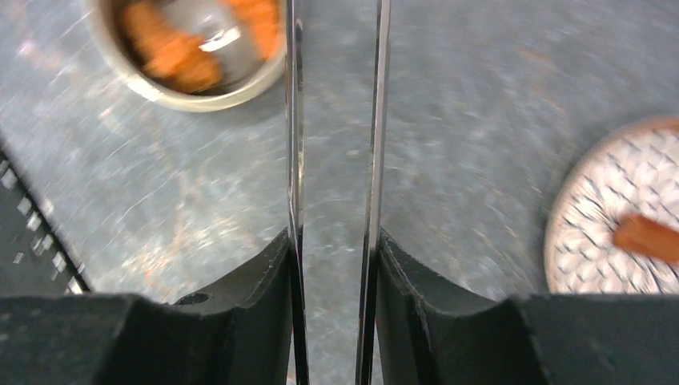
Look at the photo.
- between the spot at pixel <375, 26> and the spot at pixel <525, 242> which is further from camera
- The spot at pixel <525, 242>.
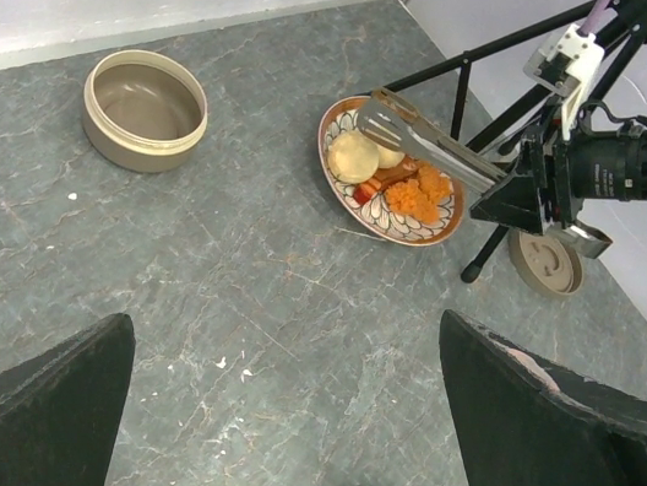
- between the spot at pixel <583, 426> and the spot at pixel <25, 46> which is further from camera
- The spot at pixel <25, 46>.
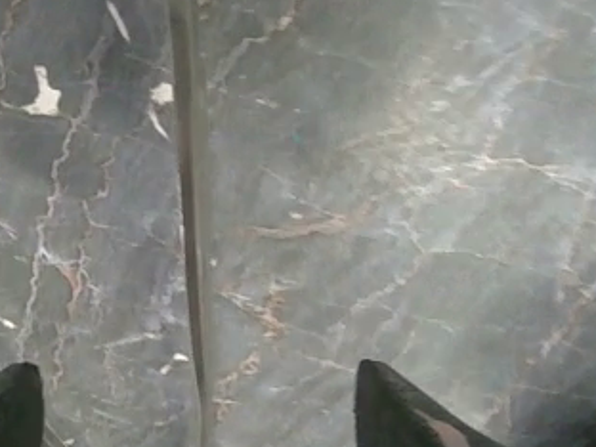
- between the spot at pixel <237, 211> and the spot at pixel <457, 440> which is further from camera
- The spot at pixel <237, 211>.
